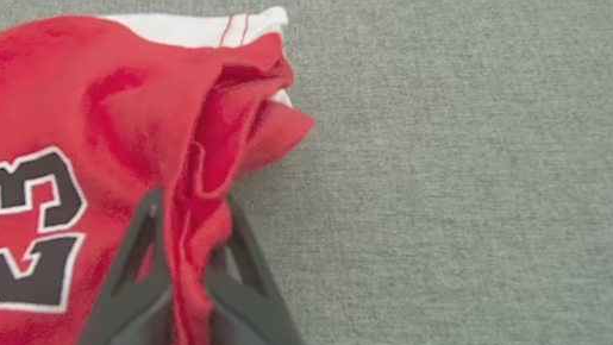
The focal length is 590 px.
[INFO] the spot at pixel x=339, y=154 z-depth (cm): 19
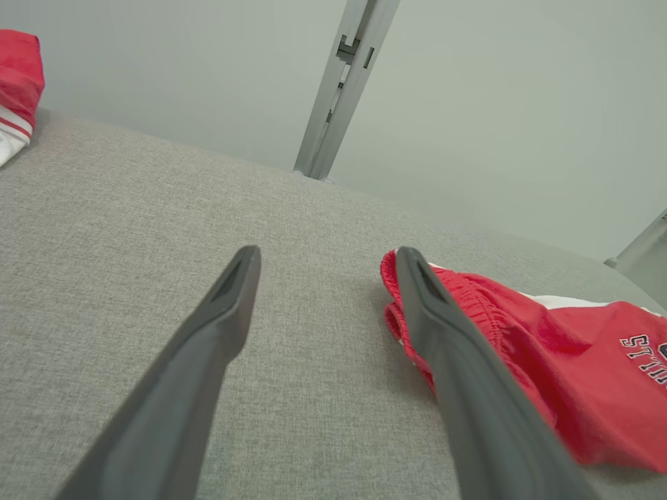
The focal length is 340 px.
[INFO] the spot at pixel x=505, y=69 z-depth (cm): 64
